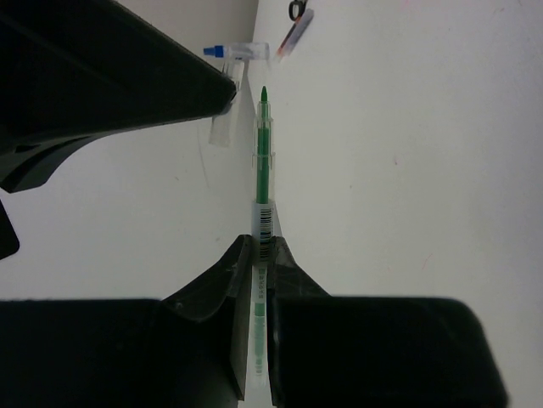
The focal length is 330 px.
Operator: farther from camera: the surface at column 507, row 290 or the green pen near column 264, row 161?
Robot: surface at column 507, row 290
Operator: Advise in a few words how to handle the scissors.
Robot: Grasp by the handle, avoiding the blades
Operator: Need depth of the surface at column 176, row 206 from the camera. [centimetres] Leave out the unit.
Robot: 76.4
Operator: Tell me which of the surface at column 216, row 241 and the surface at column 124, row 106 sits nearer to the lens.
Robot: surface at column 124, row 106
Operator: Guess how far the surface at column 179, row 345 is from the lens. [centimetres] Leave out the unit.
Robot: 4.8
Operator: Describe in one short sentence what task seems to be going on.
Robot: The gripper seems to be picking up or moving a green pen over a white surface.
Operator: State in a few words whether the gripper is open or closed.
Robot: Closed on an object
